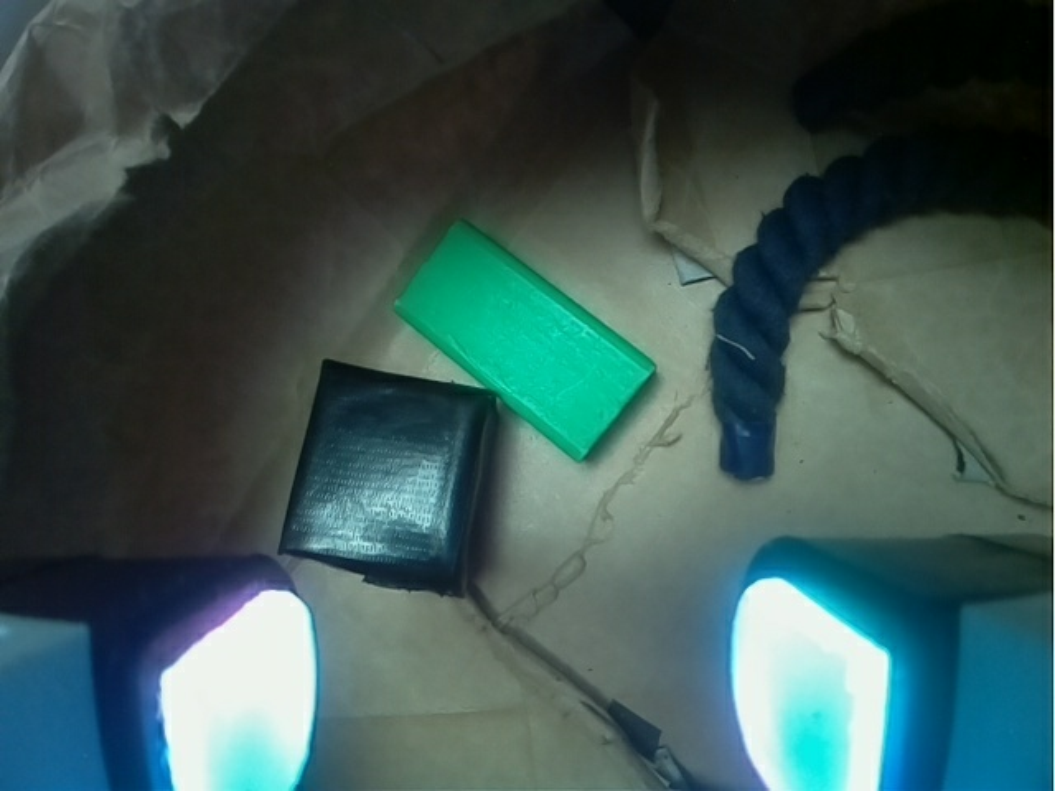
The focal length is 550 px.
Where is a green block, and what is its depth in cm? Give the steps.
Pixel: (528, 336)
Edges: (426, 261), (619, 415)
Span in pixels = √((619 - 426)² + (415 - 261)²) = 247 px
Real span ≈ 6.1 cm
Distance from the camera = focal length × real span / span in pixels = 550 × 6.1 / 247 = 13.6 cm
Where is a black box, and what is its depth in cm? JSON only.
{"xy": [391, 473], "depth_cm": 12.2}
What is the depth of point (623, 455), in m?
0.134
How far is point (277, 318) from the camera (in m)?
0.138
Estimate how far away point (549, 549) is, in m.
0.135
